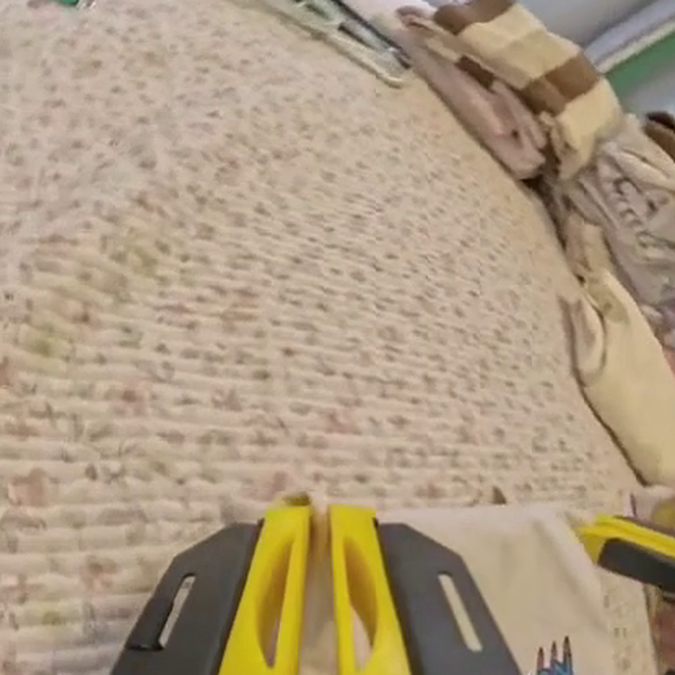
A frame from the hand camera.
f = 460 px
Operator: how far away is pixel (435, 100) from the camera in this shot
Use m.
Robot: About 0.719 m.
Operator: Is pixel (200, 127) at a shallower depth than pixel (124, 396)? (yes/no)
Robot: no
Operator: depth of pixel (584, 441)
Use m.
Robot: 0.450 m or so.
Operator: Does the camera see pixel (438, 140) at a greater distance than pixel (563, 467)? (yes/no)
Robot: yes
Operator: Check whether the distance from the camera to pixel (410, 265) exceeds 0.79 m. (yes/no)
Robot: no
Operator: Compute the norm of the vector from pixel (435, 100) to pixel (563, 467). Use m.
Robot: ~0.600 m
